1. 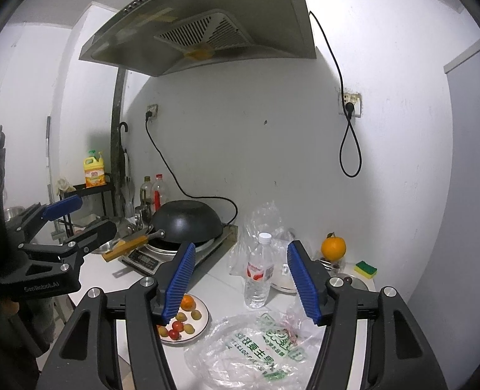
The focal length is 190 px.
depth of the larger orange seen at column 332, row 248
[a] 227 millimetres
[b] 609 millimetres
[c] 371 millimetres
b
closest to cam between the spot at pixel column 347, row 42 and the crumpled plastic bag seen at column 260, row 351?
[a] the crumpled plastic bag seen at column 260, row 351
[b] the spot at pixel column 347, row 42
a
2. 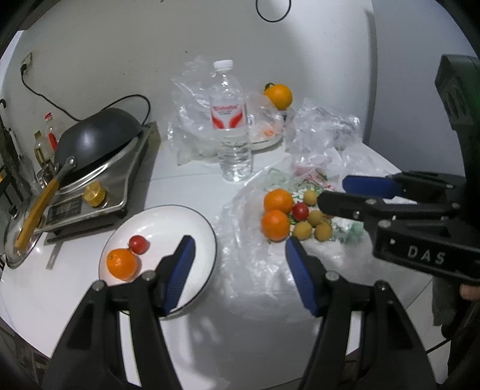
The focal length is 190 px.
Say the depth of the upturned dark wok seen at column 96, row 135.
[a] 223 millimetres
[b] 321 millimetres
b
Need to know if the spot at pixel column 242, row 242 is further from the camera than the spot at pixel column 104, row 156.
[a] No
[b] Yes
a
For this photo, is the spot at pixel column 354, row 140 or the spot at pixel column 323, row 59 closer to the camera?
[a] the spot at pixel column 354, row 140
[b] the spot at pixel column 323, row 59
a
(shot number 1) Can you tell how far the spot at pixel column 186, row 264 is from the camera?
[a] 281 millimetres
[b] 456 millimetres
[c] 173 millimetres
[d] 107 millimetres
d
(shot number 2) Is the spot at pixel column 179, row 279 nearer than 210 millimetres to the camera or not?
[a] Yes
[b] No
a
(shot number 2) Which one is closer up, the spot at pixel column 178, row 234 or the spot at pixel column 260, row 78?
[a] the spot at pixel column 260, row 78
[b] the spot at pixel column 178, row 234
b
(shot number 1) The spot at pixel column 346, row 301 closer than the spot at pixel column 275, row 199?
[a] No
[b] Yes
b
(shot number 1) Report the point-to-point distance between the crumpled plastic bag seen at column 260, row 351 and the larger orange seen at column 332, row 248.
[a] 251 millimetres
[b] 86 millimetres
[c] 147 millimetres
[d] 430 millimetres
d
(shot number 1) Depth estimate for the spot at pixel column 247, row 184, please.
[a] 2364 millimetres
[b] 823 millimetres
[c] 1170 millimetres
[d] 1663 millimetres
b
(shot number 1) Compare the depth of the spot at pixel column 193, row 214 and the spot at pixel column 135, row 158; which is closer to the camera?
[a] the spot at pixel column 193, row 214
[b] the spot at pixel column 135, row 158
a
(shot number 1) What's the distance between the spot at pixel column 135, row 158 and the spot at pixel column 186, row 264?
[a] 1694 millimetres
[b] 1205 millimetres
b
